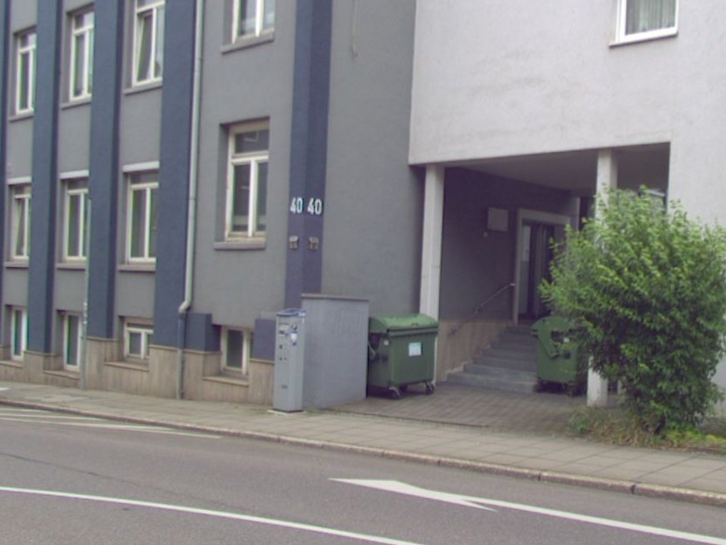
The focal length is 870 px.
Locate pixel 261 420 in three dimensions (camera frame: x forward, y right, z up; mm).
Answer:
(14125, -1621, -2316)

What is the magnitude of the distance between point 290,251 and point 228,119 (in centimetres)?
334

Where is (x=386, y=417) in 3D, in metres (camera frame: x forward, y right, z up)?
(13.61, 0.38, -2.22)

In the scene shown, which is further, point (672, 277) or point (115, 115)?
point (115, 115)

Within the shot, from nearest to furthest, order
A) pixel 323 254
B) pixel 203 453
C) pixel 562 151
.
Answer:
1. pixel 203 453
2. pixel 562 151
3. pixel 323 254

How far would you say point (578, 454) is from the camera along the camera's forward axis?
33.0 ft

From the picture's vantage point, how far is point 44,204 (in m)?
22.1

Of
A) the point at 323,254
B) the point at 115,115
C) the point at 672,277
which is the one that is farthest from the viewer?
the point at 115,115

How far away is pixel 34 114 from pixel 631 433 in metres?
18.1

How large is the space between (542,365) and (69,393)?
34.7 ft

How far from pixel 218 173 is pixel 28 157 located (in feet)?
27.5

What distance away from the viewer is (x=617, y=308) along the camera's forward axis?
1048 centimetres

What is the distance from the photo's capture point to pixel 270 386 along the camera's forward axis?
15501 mm

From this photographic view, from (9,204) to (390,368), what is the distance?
13812mm

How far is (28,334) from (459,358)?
445 inches

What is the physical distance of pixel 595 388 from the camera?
46.1ft

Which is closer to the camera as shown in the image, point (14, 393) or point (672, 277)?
point (672, 277)

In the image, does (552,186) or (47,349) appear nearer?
(552,186)

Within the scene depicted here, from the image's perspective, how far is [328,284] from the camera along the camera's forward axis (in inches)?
618

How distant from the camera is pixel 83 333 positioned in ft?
70.7

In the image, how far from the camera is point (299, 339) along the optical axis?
47.5 ft

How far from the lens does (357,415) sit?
1408 centimetres

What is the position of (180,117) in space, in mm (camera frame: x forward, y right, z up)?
(17929, -3635, 3000)
